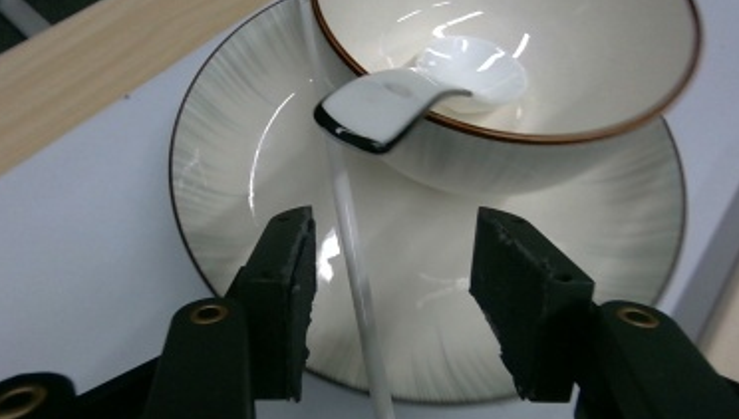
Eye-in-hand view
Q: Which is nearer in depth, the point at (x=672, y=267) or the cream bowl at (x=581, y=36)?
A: It's the point at (x=672, y=267).
